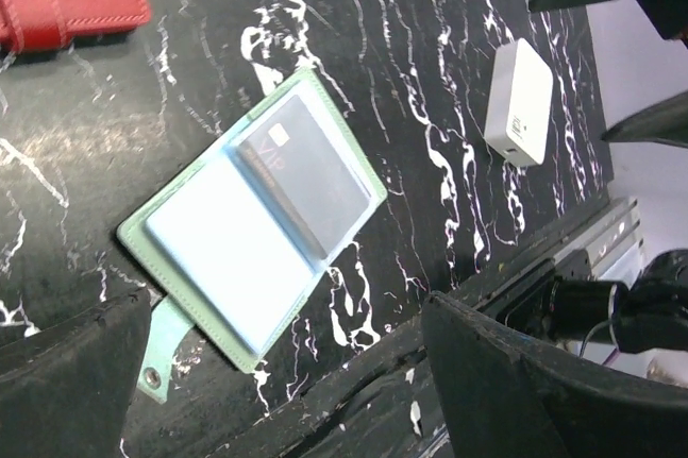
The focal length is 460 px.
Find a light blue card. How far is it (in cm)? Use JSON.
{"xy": [215, 258], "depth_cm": 23.4}
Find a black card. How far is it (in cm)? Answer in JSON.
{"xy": [307, 172], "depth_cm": 27.0}
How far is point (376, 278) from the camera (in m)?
0.322
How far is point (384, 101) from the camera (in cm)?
33.3
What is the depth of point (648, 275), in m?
0.380
